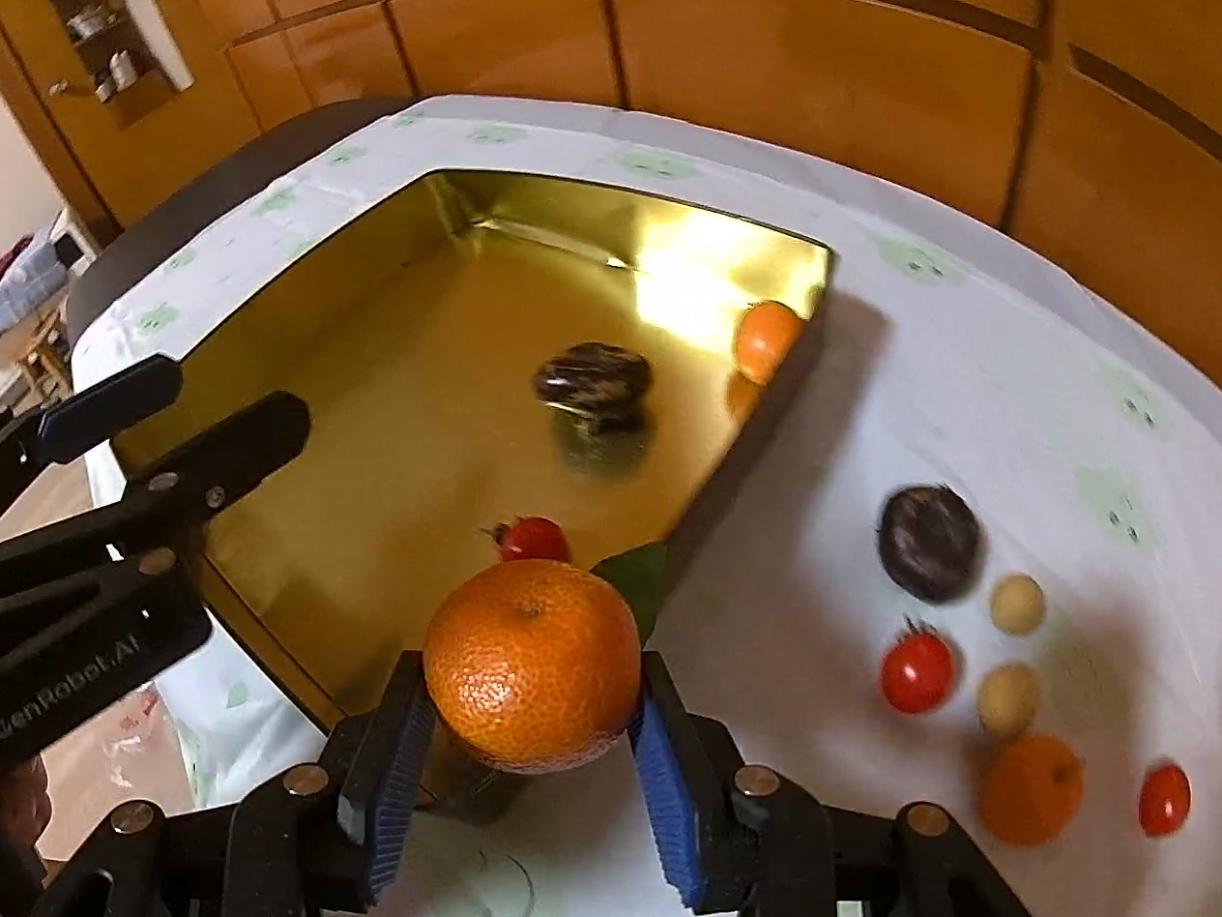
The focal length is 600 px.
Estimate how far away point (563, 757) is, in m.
0.10
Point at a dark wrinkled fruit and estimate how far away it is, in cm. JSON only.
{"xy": [930, 537], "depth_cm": 18.3}
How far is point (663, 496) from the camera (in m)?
0.24
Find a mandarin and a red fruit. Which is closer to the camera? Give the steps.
Mandarin: at (533, 646), depth: about 9.6 cm
Red fruit: at (528, 537), depth: about 20.8 cm
Compare the depths: 9.6 < 20.8
Closer to the camera: mandarin
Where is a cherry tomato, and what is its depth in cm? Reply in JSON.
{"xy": [919, 664], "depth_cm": 16.2}
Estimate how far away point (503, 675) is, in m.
0.10
